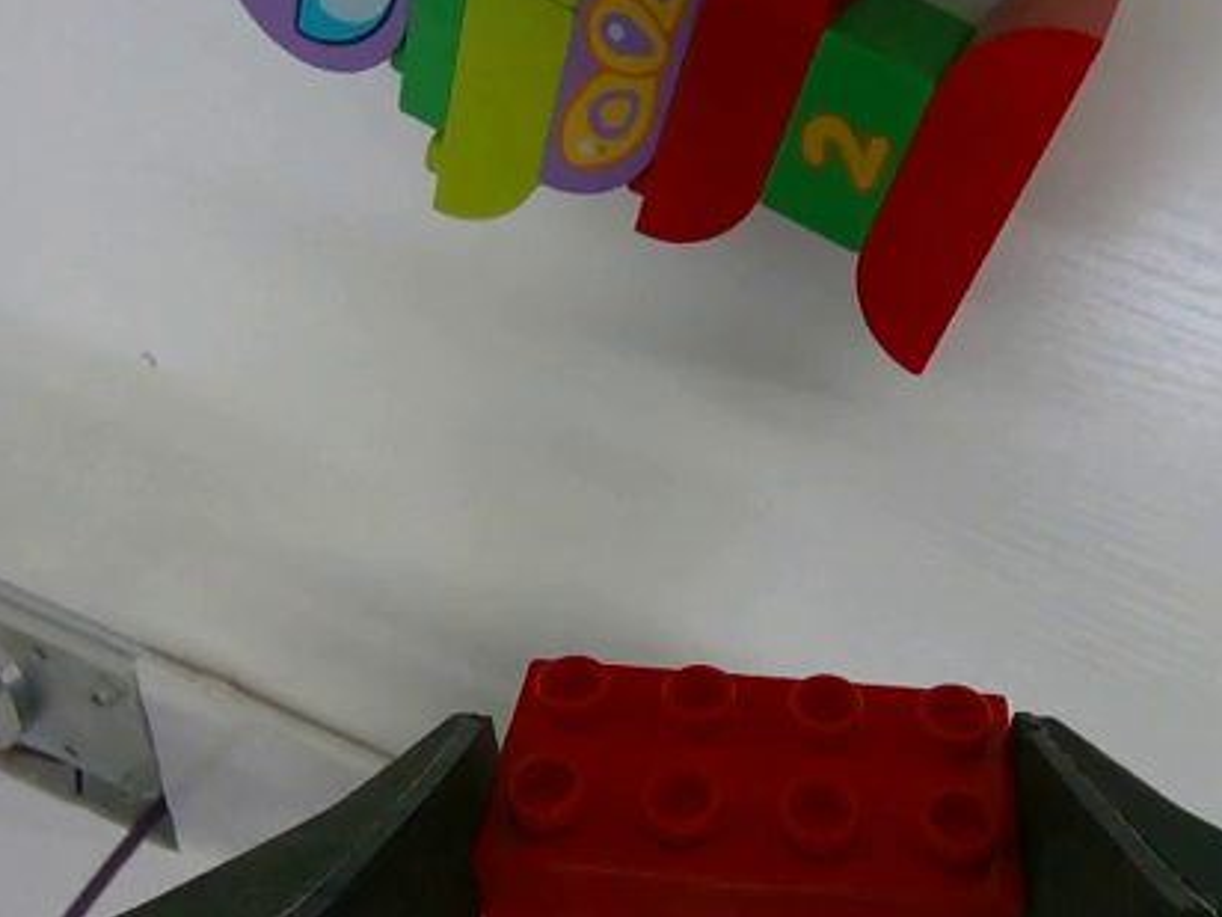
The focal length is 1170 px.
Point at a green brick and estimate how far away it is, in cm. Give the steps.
Location: (882, 57)
Edge pixels: (807, 83), (912, 138)
Size in pixels = √((912 - 807)² + (138 - 83)²) = 119 px
Actual size ≈ 1.8 cm
Distance from the camera = focal length · actual size / size in pixels = 1170 · 1.8 / 119 = 17.7 cm
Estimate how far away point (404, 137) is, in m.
0.246
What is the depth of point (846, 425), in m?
0.256
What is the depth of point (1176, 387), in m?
0.226
